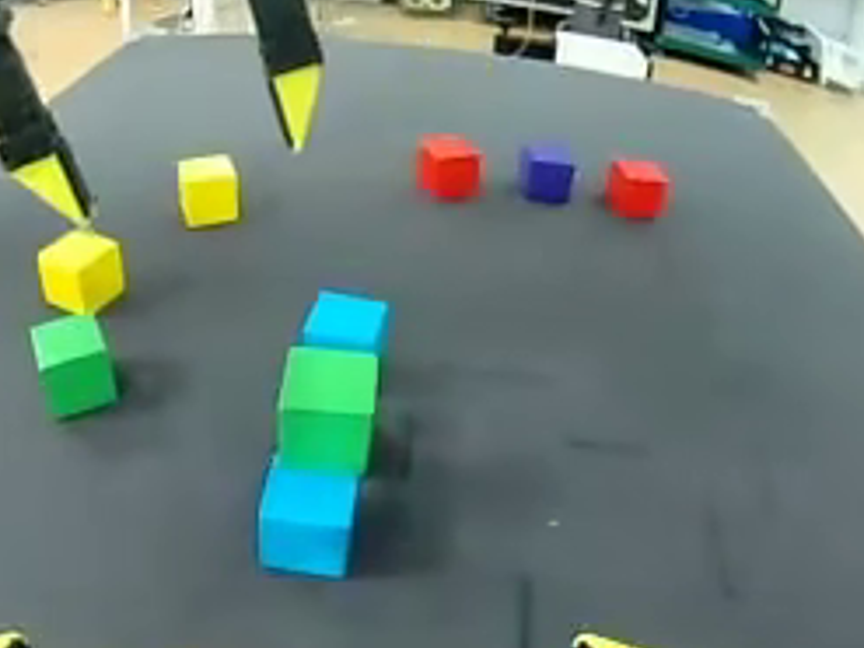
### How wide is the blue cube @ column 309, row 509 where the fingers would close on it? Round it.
0.03 m

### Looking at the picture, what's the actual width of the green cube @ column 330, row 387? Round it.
0.03 m

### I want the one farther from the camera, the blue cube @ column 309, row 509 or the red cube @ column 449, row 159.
The red cube

